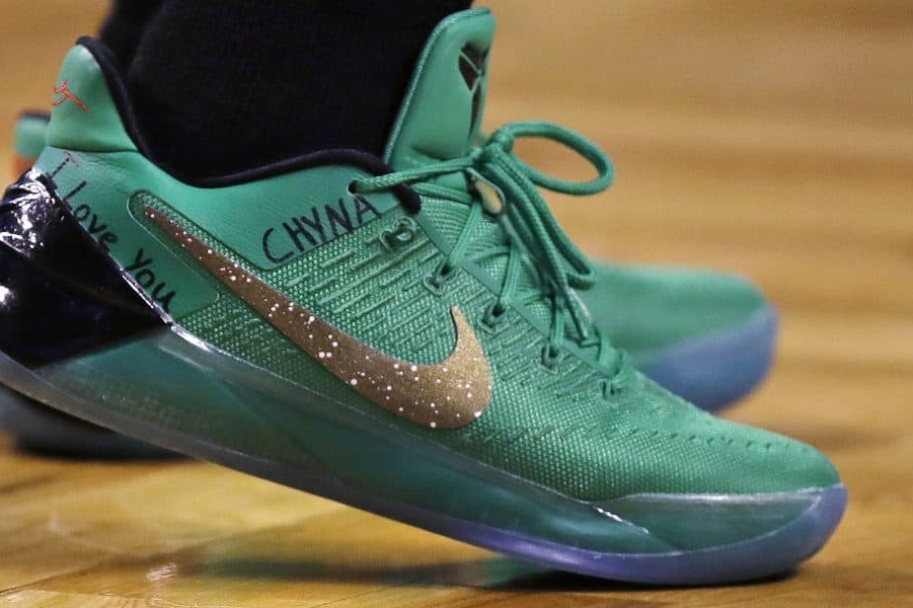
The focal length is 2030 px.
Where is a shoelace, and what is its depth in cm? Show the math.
Location: (525, 227)
Edge pixels: (472, 148), (620, 369)
Apparent span = √((620 − 472)² + (369 − 148)²) = 266 px
True span ≈ 8.7 cm
Depth = focal length × true span ÷ apparent span = 2030 × 8.7 ÷ 266 = 66.4 cm
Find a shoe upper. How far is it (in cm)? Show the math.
Location: (396, 289)
Edge pixels: (56, 112), (834, 483)
Apparent span = √((834 − 56)² + (483 − 112)²) = 862 px
True span ≈ 26.7 cm
Depth = focal length × true span ÷ apparent span = 2030 × 26.7 ÷ 862 = 62.9 cm
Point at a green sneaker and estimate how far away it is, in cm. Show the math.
Location: (375, 337)
Edge pixels: (4, 198), (843, 508)
Apparent span = √((843 − 4)² + (508 − 198)²) = 894 px
True span ≈ 27.5 cm
Depth = focal length × true span ÷ apparent span = 2030 × 27.5 ÷ 894 = 62.4 cm
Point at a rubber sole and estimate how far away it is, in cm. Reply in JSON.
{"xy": [497, 539], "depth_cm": 62.7}
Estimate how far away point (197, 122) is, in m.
0.634
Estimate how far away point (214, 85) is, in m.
0.637
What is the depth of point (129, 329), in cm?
61.3
